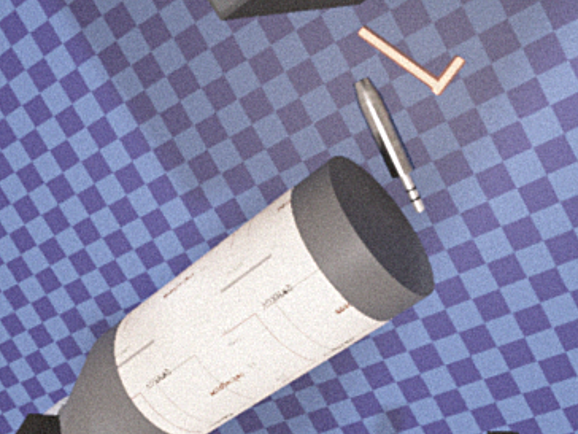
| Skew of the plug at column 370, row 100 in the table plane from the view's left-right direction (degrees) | 63 |
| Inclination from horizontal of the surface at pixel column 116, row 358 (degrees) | 43 |
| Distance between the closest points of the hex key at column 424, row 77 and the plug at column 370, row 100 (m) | 0.008 |
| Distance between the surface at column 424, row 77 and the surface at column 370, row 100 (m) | 0.018 |
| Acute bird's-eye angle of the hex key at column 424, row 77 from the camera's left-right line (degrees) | 34 |
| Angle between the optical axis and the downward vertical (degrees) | 24 |
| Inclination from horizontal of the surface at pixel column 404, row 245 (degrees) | 90 |
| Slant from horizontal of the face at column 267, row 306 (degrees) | 9 |
